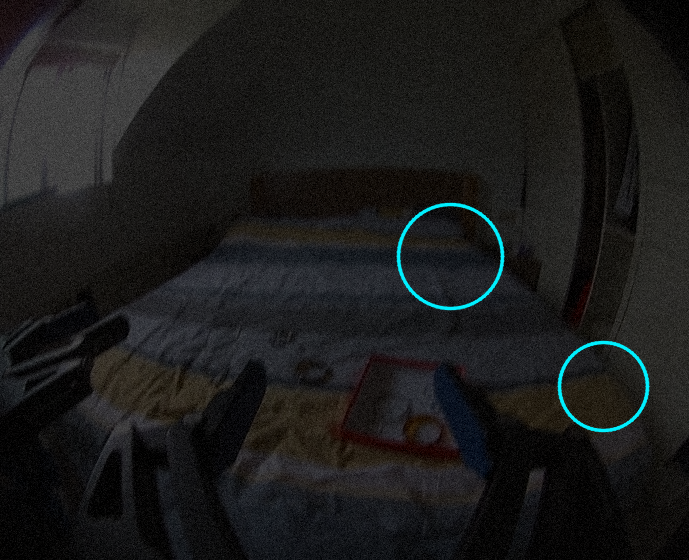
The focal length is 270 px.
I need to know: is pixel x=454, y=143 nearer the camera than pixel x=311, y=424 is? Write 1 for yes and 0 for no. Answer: 0
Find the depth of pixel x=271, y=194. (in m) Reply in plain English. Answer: Its depth is about 2.04 metres.
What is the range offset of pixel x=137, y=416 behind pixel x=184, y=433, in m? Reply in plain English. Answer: Roughly 0.31 metres.
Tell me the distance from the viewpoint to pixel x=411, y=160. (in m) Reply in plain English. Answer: The depth is 1.86 metres.
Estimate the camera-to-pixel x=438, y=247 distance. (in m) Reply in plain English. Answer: About 1.51 metres from the camera.
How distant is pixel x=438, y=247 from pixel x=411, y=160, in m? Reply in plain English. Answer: Roughly 0.84 metres.
